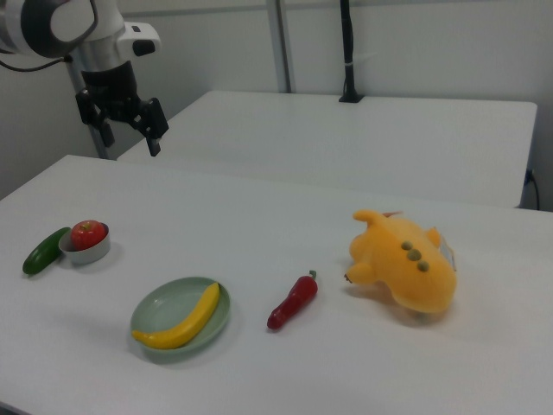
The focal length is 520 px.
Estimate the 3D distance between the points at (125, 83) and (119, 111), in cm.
5.1
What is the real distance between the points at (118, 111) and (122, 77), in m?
0.064
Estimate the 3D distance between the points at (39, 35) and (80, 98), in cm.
22.4
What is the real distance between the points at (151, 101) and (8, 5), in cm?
24.6
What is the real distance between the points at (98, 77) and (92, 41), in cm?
6.0
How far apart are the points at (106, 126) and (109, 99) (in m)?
0.109
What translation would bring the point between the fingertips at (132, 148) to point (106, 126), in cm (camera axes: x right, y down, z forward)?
-4.2, -3.6, -0.9
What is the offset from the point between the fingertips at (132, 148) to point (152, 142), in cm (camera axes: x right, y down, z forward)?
4.4, -0.6, -3.9
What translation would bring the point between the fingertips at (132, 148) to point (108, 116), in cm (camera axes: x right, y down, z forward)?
-2.6, -4.7, -5.0
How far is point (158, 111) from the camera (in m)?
0.835
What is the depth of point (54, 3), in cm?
62.9
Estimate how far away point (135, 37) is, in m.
0.762
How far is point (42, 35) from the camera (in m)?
0.634
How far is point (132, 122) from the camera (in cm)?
84.0
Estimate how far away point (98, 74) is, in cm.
78.0
